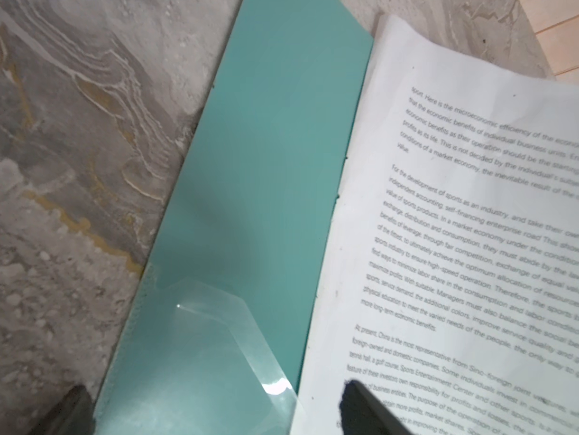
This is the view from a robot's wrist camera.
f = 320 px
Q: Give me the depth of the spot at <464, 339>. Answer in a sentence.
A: The z-distance from the camera to the spot at <464, 339> is 206 mm.
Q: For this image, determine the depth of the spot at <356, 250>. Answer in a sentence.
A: Relative to the camera, the spot at <356, 250> sits at a depth of 176 mm.
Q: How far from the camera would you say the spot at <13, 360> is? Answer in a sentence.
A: By my estimate, the spot at <13, 360> is 73 mm from the camera.
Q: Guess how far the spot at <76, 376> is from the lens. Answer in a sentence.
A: Relative to the camera, the spot at <76, 376> sits at a depth of 84 mm.
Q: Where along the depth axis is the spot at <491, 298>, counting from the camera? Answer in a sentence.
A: The spot at <491, 298> lies at roughly 212 mm from the camera.
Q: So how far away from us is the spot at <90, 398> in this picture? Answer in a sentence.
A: The camera sees the spot at <90, 398> at a depth of 83 mm.
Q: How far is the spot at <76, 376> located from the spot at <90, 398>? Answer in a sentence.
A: The direct distance between the spot at <76, 376> and the spot at <90, 398> works out to 8 mm.
